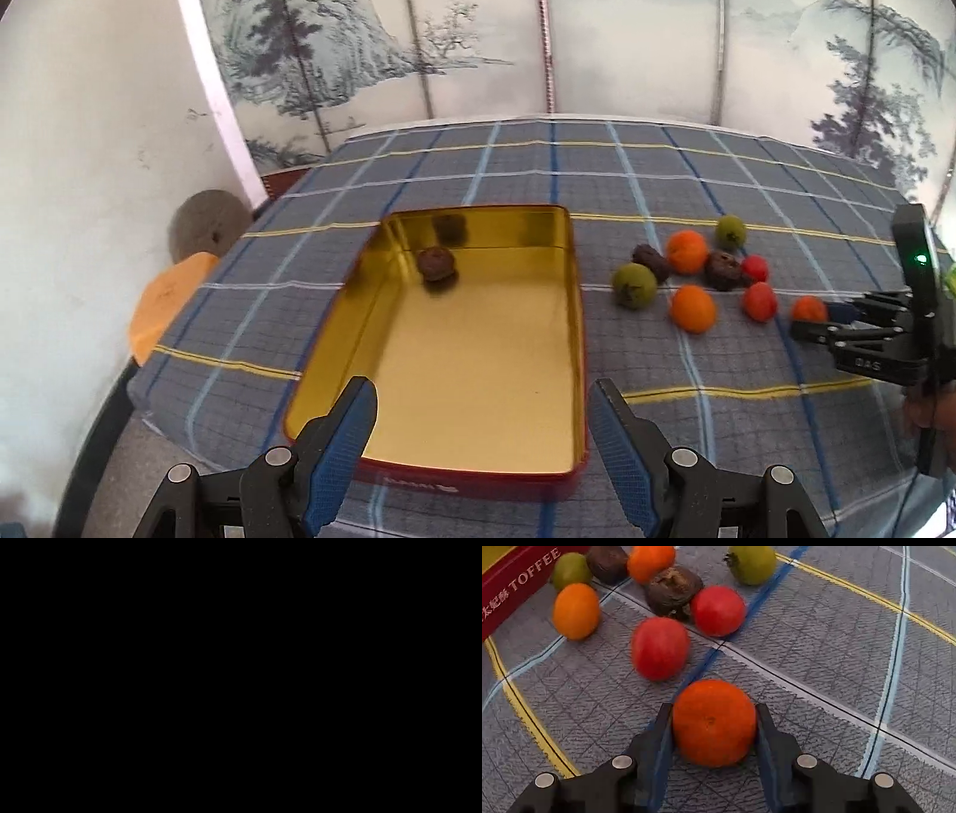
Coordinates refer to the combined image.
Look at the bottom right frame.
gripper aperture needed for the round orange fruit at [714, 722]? about 3.4 cm
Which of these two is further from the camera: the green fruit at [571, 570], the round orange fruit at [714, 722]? the green fruit
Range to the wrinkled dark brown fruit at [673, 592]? about 16.1 cm
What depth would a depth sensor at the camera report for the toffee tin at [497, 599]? about 17.6 cm
